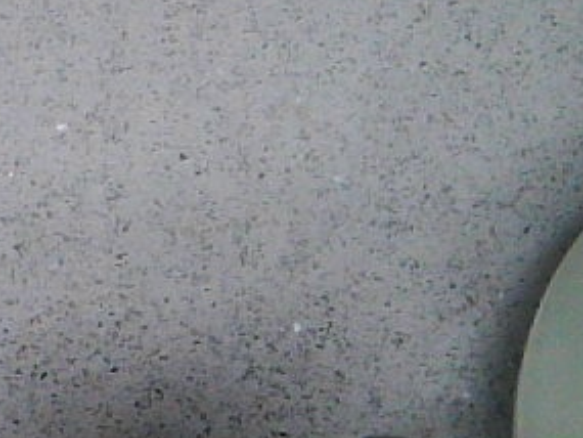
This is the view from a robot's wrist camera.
In the real scene, the spot at column 74, row 277 and the spot at column 573, row 183 are separated by 7.7 in, point to point.
Of the spot at column 365, row 44 and the spot at column 123, row 406, the more distant from the viewpoint is the spot at column 365, row 44.
The camera's distance to the spot at column 248, row 109 comes out to 16.0 in.
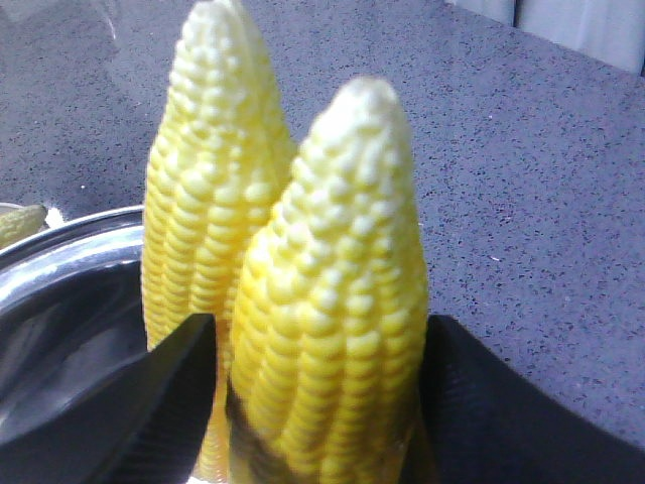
In the real scene, the spot at column 638, row 101 and the spot at column 439, row 250 are separated by 7.7 in, point to point.
Of the spot at column 531, row 286 and the spot at column 267, row 132, the more distant from the viewpoint is the spot at column 531, row 286.
The camera's distance to the spot at column 246, row 145 comes out to 4.2 in.
